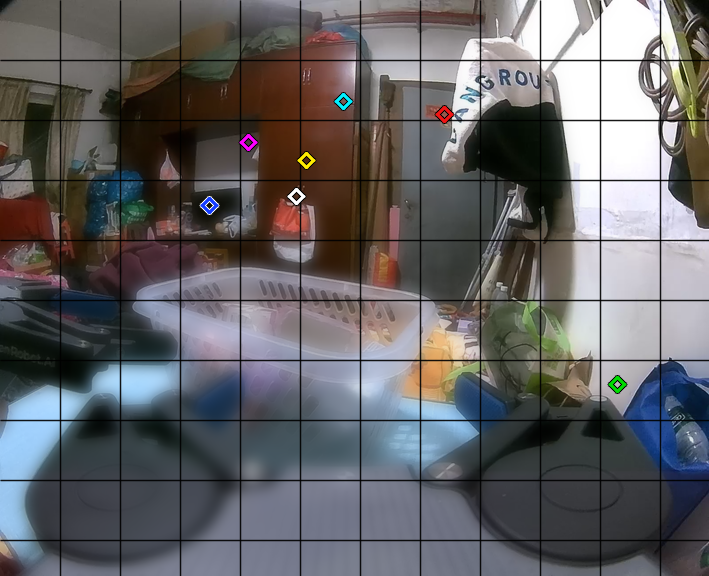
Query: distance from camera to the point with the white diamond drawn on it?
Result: 2.4 metres.
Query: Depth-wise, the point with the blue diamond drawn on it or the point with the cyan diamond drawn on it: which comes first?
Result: The point with the cyan diamond drawn on it.
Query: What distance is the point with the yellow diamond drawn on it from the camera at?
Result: 2.3 metres.
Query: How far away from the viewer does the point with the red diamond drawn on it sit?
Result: 2.3 metres.
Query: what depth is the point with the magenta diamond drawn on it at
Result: 2.8 metres.
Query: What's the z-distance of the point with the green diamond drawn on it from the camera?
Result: 0.6 metres.
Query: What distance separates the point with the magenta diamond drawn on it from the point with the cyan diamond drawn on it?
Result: 1.2 metres.
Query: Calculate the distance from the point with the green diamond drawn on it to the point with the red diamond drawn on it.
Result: 2.4 metres.
